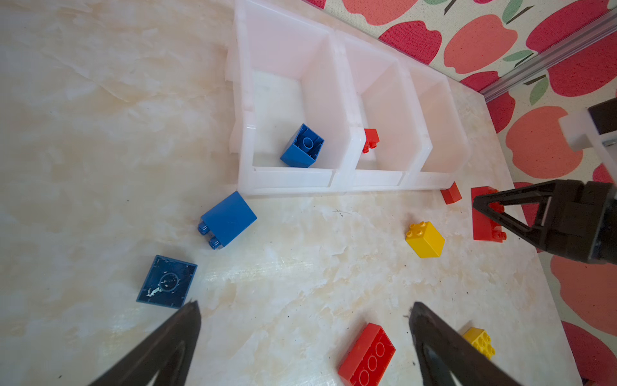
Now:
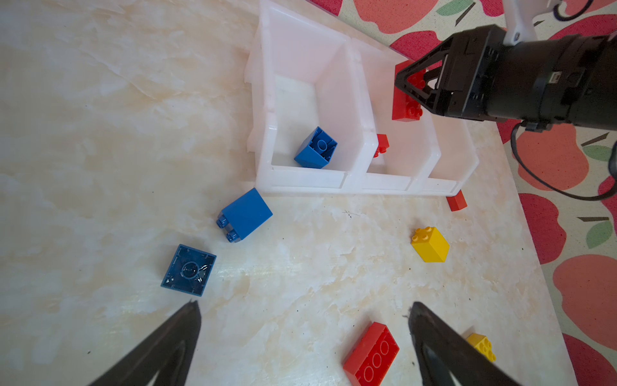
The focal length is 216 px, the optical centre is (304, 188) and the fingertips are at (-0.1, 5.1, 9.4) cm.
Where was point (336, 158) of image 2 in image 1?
[324, 156]
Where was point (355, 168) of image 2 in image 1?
[343, 165]
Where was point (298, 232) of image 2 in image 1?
[286, 234]
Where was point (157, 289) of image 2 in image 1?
[134, 304]
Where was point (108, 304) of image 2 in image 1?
[81, 323]
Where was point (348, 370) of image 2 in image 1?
[343, 375]
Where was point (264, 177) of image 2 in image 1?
[247, 179]
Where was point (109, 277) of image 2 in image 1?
[81, 294]
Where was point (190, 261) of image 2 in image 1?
[169, 272]
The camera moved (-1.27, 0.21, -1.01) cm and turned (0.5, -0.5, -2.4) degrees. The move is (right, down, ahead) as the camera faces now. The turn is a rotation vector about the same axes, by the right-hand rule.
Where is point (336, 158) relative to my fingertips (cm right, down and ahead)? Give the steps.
In image 1: (324, 156)
Lens distortion: small
Without the rotation = (324, 156) rotated by (-0.5, 0.5, 2.4) degrees = (327, 159)
Disparity in x = 327 - 336 = -9 px, too small to triangulate
Depth ≈ 27.9 cm
Right of the camera ≈ 4.2 cm
Down from the camera ≈ -3.6 cm
From the fingertips = (right, down, depth) - fingertips = (4.2, -3.6, 27.9) - (-0.1, 5.1, 9.4) = (4.3, -8.7, 18.5) cm
If I closed now, would that point be between the fingertips? no
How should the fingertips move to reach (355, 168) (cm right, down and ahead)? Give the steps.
In image 1: (343, 165)
Lens distortion: small
Without the rotation = (343, 165) rotated by (-0.5, 0.5, 2.4) degrees = (346, 169)
Disparity in x = 346 - 355 = -9 px, too small to triangulate
Depth ≈ 25.3 cm
Right of the camera = (x - centre x) * depth / focal length = (355 - 304) * 25.3 / 216 = 6.0 cm
Down from the camera = (y - centre y) * depth / focal length = (168 - 188) * 25.3 / 216 = -2.3 cm
From the fingertips = (right, down, depth) - fingertips = (6.0, -2.3, 25.3) - (-0.1, 5.1, 9.4) = (6.1, -7.4, 15.9) cm
If I closed now, would that point be between the fingertips? no
